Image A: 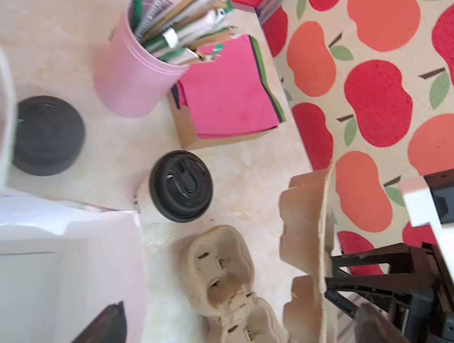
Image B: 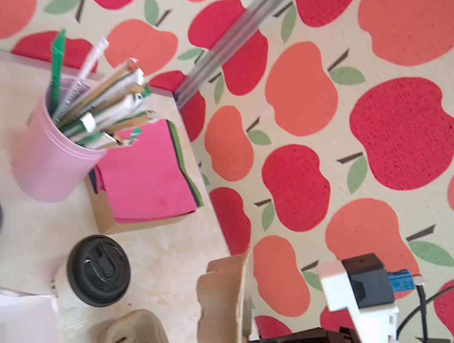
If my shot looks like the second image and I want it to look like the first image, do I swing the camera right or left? Left.
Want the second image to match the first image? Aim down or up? Down.
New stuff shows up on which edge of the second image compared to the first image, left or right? Right.
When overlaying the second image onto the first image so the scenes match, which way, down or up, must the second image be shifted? Up.
